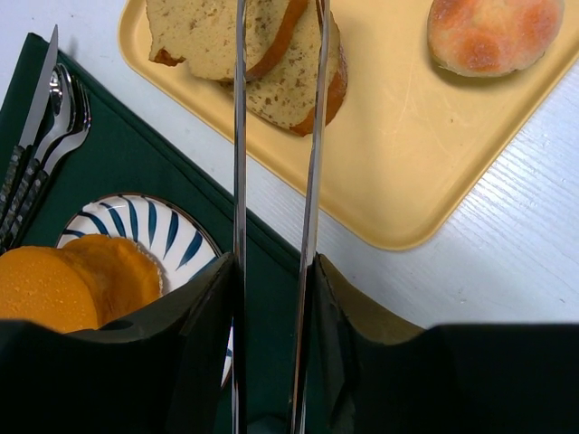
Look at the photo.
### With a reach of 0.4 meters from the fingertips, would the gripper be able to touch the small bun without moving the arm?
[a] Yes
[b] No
a

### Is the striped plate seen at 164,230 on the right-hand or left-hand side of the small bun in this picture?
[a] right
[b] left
b

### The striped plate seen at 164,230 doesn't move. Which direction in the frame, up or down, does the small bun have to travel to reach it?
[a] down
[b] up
a

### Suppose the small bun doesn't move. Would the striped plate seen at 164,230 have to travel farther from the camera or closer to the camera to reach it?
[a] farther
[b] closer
b

